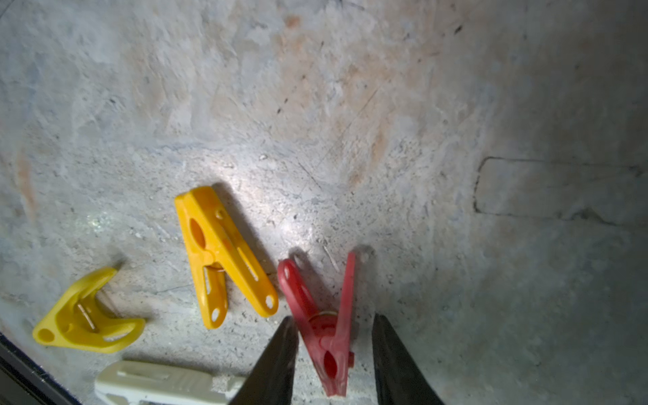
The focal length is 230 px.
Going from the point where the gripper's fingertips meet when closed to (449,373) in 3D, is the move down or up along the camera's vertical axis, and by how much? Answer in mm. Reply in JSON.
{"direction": "down", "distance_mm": 18}

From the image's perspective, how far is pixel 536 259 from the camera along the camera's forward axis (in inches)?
3.27

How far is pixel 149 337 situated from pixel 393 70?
16.1 cm

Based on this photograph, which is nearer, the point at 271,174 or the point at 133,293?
the point at 271,174

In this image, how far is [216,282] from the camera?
9.7 centimetres

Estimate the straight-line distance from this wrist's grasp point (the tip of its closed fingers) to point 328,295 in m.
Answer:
0.013

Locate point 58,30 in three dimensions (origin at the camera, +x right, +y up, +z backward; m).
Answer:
(-0.109, 0.064, -0.092)

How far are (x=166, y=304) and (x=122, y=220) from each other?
0.042 meters

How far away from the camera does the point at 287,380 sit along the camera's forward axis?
3.22 inches

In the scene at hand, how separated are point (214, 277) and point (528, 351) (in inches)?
5.15

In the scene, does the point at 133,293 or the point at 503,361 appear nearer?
the point at 503,361

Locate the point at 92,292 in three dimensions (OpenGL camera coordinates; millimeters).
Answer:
(-118, -43, -113)

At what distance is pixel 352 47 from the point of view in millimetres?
78

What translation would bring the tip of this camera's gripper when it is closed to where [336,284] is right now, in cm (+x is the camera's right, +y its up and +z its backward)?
(0.2, 1.8, -0.1)

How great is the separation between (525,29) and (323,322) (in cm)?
11.6

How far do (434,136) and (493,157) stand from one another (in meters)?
0.021

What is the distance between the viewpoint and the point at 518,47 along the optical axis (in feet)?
0.235

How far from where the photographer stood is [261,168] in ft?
0.298

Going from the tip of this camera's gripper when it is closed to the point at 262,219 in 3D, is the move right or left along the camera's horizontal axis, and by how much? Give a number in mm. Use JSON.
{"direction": "left", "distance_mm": 28}

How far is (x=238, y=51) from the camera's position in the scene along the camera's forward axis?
0.084 m

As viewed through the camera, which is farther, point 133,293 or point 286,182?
point 133,293

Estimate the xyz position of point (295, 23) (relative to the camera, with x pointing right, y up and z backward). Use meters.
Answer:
(-0.012, 0.057, -0.079)

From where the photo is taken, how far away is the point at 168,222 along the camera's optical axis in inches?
4.00

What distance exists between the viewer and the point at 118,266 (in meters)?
0.111
